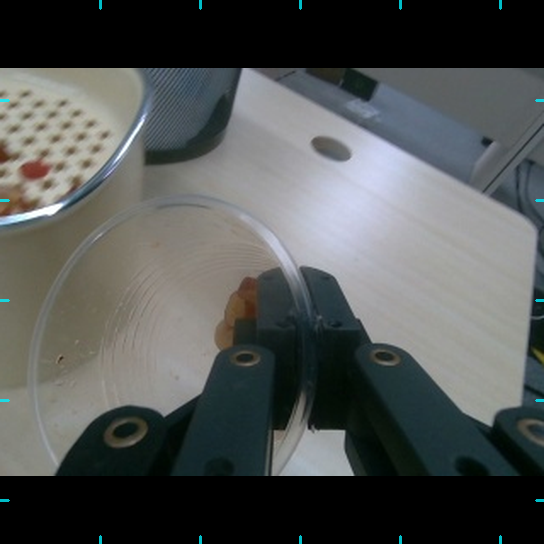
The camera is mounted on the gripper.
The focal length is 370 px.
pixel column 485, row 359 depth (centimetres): 29.9
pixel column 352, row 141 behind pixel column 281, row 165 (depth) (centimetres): 6.9
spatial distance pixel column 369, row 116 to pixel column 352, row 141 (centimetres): 167.1
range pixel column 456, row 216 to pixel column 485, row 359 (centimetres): 17.6
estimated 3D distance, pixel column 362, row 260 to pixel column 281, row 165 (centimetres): 13.3
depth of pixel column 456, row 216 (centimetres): 41.3
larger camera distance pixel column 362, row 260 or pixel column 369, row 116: pixel column 369, row 116
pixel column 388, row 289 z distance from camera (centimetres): 31.6
